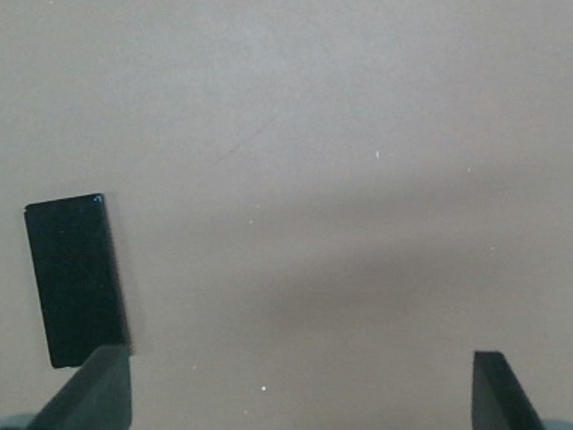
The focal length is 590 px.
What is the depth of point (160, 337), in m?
0.554
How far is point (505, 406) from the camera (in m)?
0.119
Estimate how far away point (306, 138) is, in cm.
55.1
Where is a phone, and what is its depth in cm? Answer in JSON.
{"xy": [68, 233], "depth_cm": 53.9}
